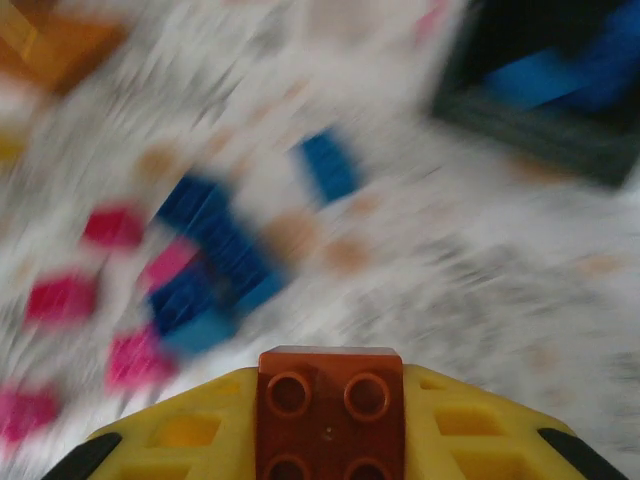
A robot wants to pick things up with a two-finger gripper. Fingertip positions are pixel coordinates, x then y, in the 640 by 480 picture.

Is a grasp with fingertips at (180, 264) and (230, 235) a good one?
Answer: No

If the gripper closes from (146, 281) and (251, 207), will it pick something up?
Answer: Yes

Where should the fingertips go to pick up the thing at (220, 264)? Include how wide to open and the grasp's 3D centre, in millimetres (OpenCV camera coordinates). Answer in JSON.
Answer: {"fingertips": [[174, 369], [298, 271]], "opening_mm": 90, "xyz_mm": [-49, 46, 227]}

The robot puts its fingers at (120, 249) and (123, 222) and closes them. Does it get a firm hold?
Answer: No

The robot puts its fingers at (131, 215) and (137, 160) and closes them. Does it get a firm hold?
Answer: No

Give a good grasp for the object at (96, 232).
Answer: [[86, 251], [155, 221]]

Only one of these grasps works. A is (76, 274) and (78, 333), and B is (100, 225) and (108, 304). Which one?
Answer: A

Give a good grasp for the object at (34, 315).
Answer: [[65, 344], [79, 267]]

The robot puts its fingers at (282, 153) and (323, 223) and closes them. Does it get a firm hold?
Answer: No

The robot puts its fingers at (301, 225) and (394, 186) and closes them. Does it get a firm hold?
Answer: No

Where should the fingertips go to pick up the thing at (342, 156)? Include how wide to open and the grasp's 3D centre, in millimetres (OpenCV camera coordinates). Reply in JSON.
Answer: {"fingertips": [[294, 186], [364, 155]], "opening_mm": 54, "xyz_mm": [5, -48, 274]}

